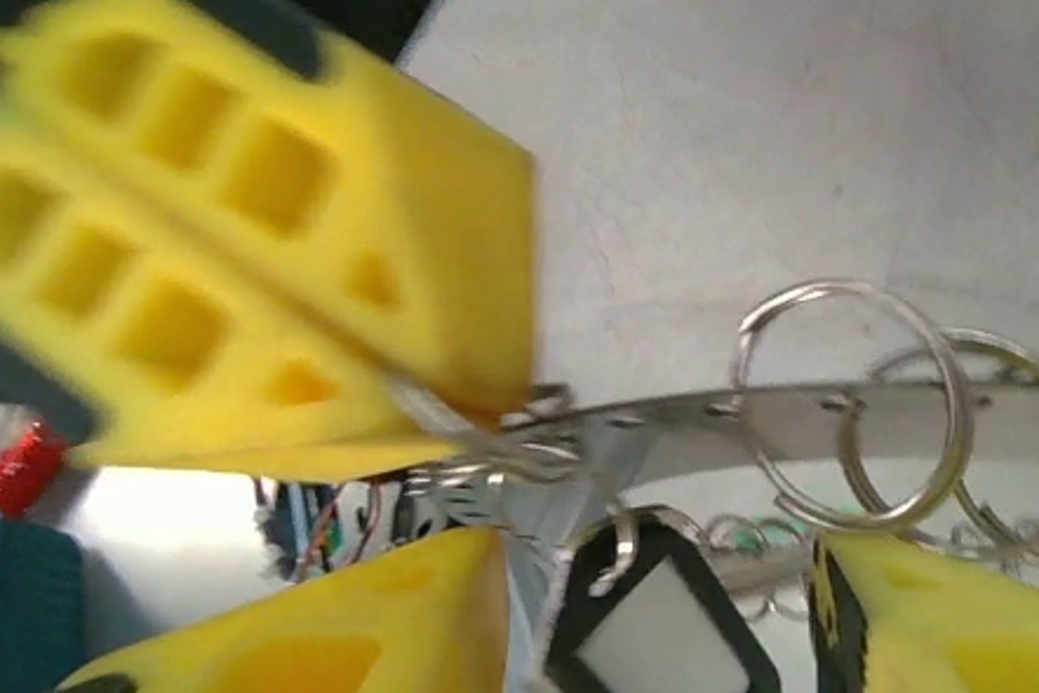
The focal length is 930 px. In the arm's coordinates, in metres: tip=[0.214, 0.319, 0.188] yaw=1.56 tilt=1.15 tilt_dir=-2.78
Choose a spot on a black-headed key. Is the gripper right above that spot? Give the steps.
Black-headed key: at (659, 654)
Spot straight below the gripper: (712, 590)
Error right in the picture ≈ -0.007 m
Error up in the picture ≈ -0.005 m
Picture right, in the arm's axes = (cos(yaw), sin(yaw)) = (cos(1.56), sin(1.56)) = (0.011, 1.000)
Picture up, in the arm's axes = (-sin(yaw), cos(yaw)) = (-1.000, 0.011)
Move = error right × picture right + error up × picture up = -0.007 × (0.011, 1.000) + (-0.005) × (-1.000, 0.011) = (0.005, -0.007) m
Target = tip + move = (0.214, 0.319) + (0.005, -0.007) = (0.219, 0.312) m
Length of the move = √(0.005² + (-0.007)²) = 0.009 m
Lined up (within 0.02 m)? 0.009 < 0.02, so yes
